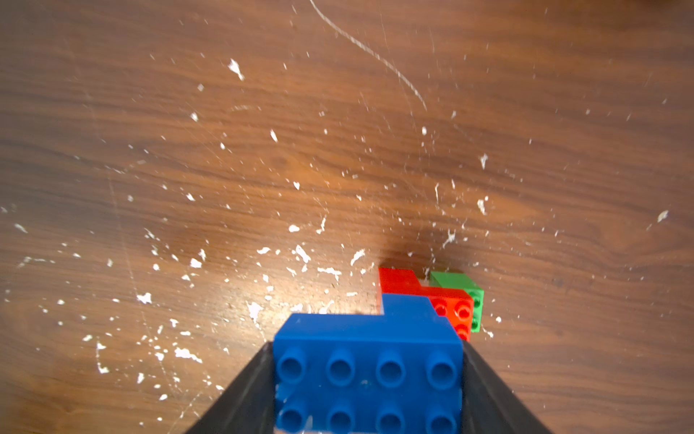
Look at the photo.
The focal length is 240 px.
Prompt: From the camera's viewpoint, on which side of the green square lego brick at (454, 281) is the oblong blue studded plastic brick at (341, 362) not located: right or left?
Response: Right

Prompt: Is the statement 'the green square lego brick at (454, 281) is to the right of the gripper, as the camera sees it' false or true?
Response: True

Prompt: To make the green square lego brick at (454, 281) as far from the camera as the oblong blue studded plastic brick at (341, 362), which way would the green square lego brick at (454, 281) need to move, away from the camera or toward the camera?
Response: Toward the camera

